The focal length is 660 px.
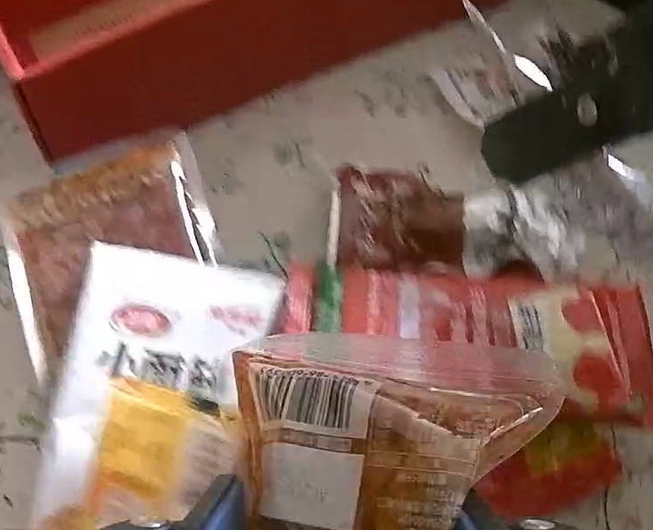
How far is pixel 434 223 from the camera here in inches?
9.89

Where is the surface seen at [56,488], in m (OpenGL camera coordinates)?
(-0.083, -0.066, -0.181)

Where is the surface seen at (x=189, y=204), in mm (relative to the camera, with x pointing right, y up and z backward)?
(-53, 24, -253)

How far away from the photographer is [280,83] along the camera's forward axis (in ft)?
1.06

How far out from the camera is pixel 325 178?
0.29 meters

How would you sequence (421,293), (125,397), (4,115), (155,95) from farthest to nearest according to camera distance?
1. (4,115)
2. (155,95)
3. (421,293)
4. (125,397)

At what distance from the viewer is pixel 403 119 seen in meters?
0.31

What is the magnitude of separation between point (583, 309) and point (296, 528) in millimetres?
139

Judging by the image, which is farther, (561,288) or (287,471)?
(561,288)

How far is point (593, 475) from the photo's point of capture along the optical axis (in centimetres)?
20.5

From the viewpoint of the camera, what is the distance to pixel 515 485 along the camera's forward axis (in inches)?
7.97

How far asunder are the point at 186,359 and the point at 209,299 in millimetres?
24

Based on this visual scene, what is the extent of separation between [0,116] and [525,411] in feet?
1.10

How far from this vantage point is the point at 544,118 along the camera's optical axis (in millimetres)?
122

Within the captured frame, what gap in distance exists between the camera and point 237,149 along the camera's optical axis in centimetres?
30.3

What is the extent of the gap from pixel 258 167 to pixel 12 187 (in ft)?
0.41

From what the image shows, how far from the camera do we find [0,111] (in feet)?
1.13

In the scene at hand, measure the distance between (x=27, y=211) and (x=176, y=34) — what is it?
0.322ft

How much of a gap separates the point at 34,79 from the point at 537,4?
0.29 metres

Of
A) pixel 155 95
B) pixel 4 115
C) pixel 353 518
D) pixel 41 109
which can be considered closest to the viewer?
pixel 353 518

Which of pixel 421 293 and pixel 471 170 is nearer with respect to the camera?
pixel 421 293

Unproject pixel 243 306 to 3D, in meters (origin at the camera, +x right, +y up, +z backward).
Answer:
(-0.028, -0.014, -0.223)

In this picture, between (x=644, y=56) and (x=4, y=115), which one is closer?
(x=644, y=56)
